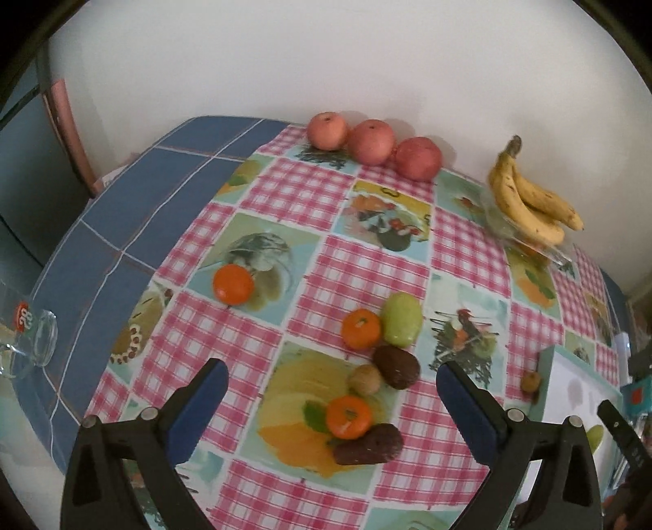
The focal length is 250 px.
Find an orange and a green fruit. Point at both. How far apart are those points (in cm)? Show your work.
Orange: pixel (234, 285), depth ≈ 21.3 cm
Green fruit: pixel (401, 317), depth ≈ 20.5 cm
Difference in the image plane ≈ 14.9 cm
Depth difference = 21.3 − 20.5 = 0.8 cm
Total distance = √(difference in the image plane² + depth difference²) = √(14.9² + 0.8²) = 14.9 cm
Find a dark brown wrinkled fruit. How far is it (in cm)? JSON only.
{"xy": [381, 444], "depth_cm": 15.9}
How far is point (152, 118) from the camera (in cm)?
46.3
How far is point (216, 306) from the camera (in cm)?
22.7
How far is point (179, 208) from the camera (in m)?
0.29
